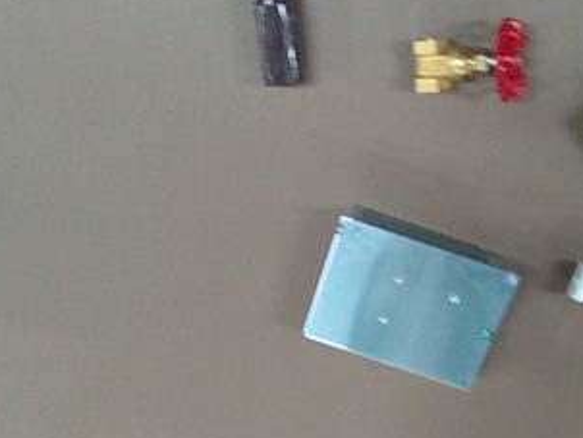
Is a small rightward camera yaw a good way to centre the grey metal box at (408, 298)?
yes
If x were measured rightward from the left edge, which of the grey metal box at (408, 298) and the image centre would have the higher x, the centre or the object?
the object
